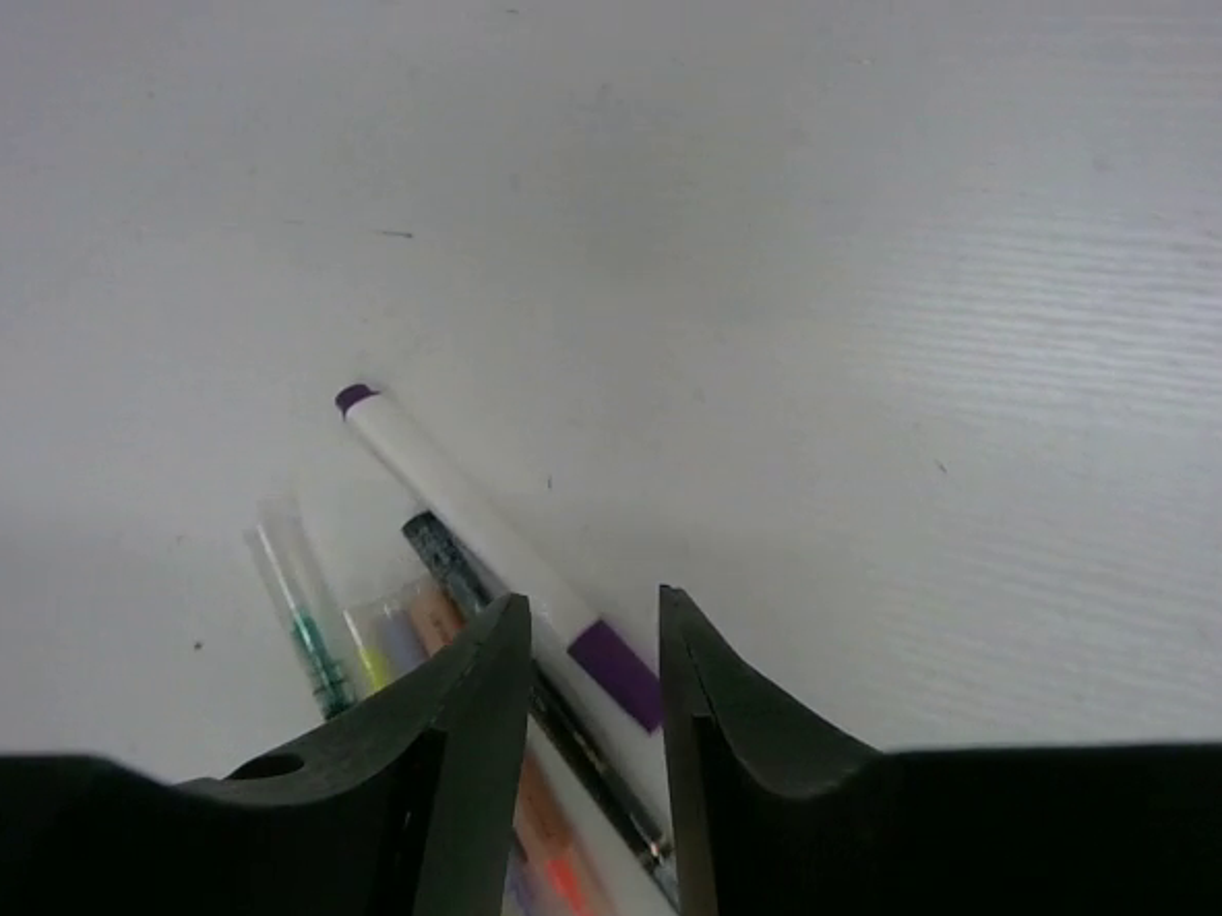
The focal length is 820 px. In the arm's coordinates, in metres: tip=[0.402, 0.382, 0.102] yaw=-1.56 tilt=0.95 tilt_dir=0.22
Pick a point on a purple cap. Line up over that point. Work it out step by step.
Purple cap: pixel (602, 652)
Spot straight below the gripper: (669, 589)
Offset right in the picture ≈ -0.018 m
Offset up in the picture ≈ -0.017 m
Picture right, in the arm's axes = (cos(yaw), sin(yaw)) = (cos(-1.56), sin(-1.56)) = (0.011, -1.000)
Picture up, in the arm's axes = (-sin(yaw), cos(yaw)) = (1.000, 0.011)
Move = offset right × picture right + offset up × picture up = -0.018 × (0.011, -1.000) + (-0.017) × (1.000, 0.011) = (-0.017, 0.018) m
New position = tip + move = (0.402, 0.382) + (-0.017, 0.018) = (0.385, 0.400) m
Length of the move = √((-0.017)² + 0.018²) = 0.025 m
Lined up before the move (within 0.02 m)? 0.025 ≥ 0.02, so no
